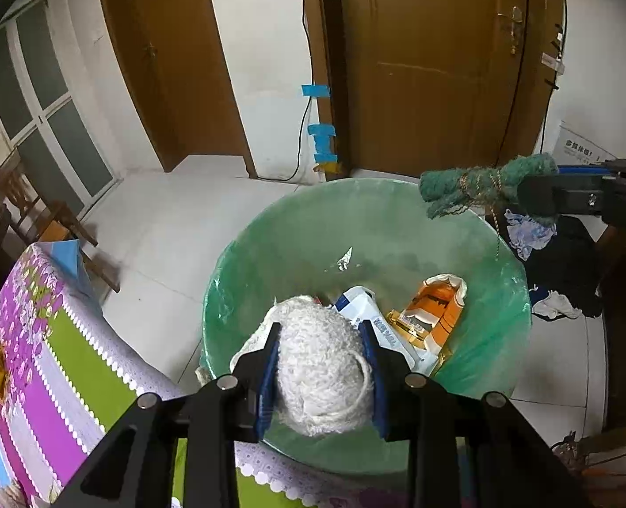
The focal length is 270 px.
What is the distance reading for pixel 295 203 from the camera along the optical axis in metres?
0.255

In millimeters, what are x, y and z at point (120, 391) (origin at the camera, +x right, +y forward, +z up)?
(-140, 139, -95)

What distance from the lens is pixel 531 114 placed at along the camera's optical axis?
676mm

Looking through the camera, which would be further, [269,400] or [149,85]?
[149,85]

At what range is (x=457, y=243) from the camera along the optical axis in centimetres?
23.7

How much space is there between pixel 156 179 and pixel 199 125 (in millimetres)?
560

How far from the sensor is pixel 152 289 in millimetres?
1158

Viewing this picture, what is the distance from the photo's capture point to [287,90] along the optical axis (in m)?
1.054

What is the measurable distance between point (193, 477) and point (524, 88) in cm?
134.5

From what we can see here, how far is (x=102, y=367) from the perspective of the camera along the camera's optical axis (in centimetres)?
15.2

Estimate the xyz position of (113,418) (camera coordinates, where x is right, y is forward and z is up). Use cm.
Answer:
(-14.2, 12.5, -11.2)

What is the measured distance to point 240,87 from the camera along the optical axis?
1107 mm

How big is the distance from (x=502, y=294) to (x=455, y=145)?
126.9cm

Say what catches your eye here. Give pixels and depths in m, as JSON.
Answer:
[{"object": "bin", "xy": [275, 256], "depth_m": 0.263}]

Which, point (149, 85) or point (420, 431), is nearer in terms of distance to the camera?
point (420, 431)

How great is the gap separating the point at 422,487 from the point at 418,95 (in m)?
1.361

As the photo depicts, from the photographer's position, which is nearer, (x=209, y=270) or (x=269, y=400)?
(x=269, y=400)

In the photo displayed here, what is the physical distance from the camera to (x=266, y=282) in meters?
0.262
